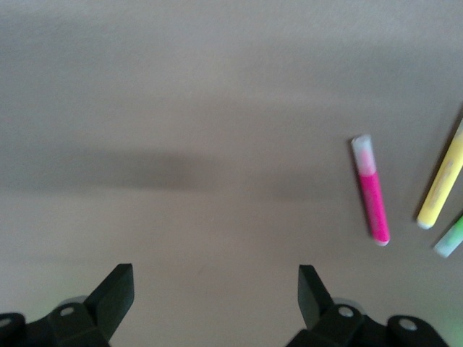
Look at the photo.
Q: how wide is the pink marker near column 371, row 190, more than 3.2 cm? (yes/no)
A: no
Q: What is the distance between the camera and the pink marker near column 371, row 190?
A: 27.0 cm
